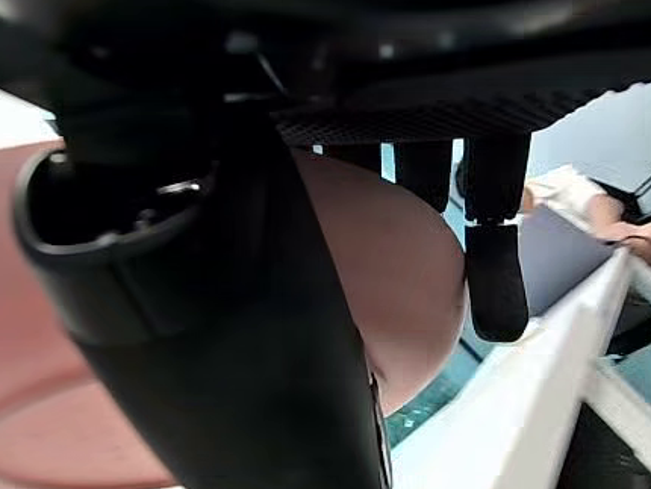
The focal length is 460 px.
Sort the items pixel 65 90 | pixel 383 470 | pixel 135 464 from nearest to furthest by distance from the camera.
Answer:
pixel 65 90, pixel 383 470, pixel 135 464

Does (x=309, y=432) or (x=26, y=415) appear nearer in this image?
(x=309, y=432)

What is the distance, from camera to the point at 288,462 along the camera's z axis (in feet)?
0.21

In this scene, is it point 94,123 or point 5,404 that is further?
point 5,404

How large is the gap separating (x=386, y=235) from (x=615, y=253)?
111.2 cm

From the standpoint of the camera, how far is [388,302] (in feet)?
0.33

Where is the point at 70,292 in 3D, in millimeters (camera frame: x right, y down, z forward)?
(-26, 5, 52)

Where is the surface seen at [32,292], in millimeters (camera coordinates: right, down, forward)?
(-51, 9, 88)

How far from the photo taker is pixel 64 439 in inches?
5.14

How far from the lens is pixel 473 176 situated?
12.7 cm

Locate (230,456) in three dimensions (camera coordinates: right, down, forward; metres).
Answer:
(-0.012, 0.028, 0.062)

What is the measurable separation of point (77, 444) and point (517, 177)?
143 millimetres

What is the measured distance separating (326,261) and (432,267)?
5.1 centimetres

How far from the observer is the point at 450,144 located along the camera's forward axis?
0.13m

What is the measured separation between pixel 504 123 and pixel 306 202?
0.04 meters

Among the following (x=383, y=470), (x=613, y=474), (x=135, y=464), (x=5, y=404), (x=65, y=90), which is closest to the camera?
(x=65, y=90)

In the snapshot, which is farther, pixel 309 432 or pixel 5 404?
pixel 5 404

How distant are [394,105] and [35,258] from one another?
0.04 m

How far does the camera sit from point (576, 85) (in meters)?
0.06

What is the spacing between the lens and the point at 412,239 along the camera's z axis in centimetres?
10.3

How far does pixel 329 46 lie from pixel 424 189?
3.62 inches

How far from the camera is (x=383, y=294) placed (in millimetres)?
99

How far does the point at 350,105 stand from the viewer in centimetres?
6.4
